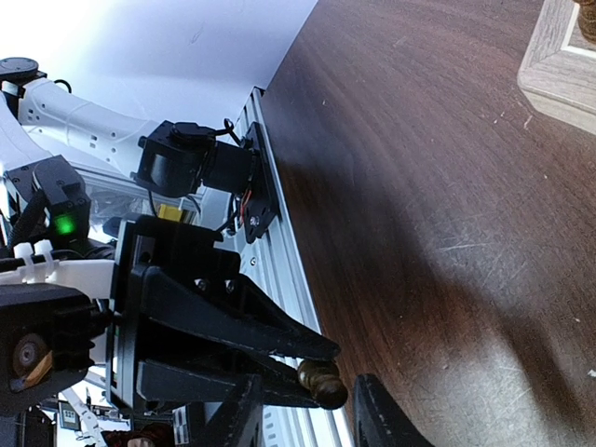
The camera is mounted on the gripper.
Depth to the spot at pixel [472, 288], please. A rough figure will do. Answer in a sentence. The picture puts the spot at pixel [472, 288] at a depth of 14 centimeters.
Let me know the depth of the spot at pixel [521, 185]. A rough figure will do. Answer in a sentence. The depth at the spot at pixel [521, 185] is 13 centimeters.
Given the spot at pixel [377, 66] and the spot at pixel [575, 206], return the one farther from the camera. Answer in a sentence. Of the two, the spot at pixel [377, 66] and the spot at pixel [575, 206], the farther is the spot at pixel [377, 66].
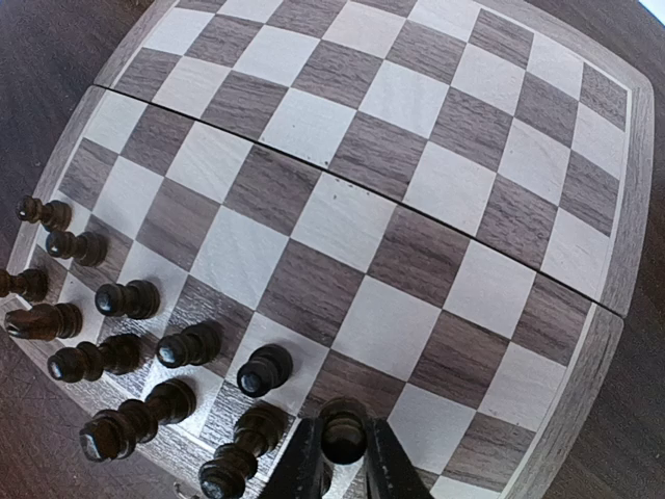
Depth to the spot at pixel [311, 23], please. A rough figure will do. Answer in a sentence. The picture puts the spot at pixel [311, 23] at a depth of 14 centimeters.
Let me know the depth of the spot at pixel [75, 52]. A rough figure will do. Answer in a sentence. The depth at the spot at pixel [75, 52] is 18 centimeters.
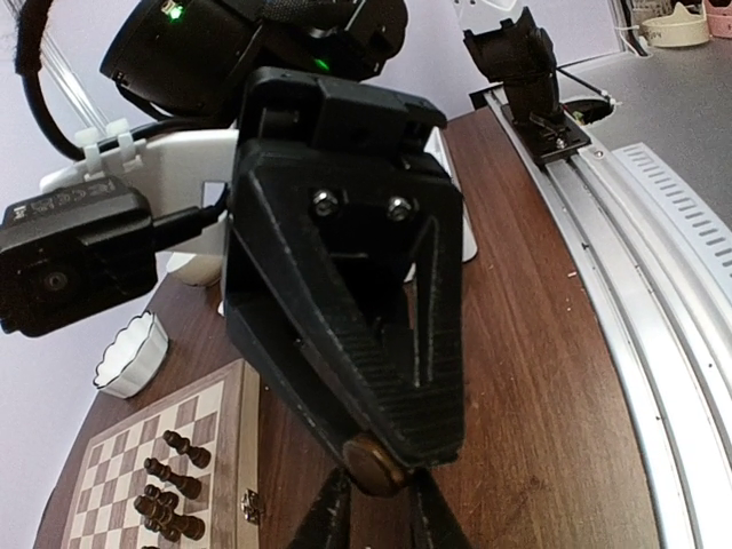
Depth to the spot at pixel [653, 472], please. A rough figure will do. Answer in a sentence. The picture puts the spot at pixel [653, 472] at a depth of 14 centimeters.
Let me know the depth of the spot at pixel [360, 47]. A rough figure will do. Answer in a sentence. The depth at the spot at pixel [360, 47] is 16 centimeters.
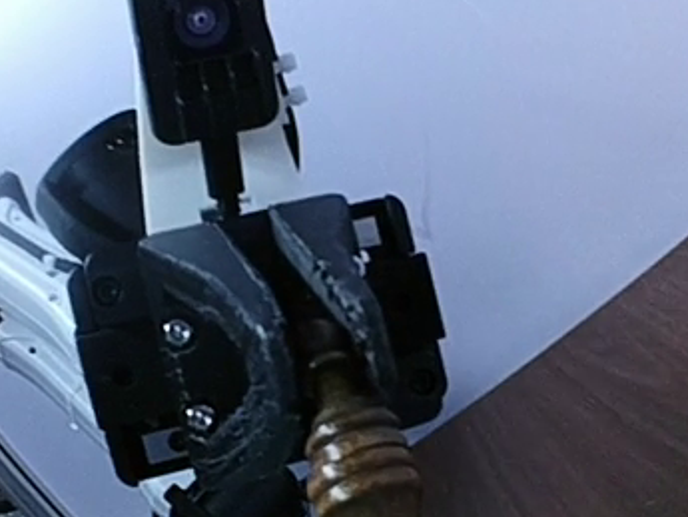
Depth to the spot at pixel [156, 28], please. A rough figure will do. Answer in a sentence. The picture puts the spot at pixel [156, 28] at a depth of 17 centimeters.
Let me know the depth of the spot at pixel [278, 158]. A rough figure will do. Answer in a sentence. The depth at the spot at pixel [278, 158] is 20 centimeters.
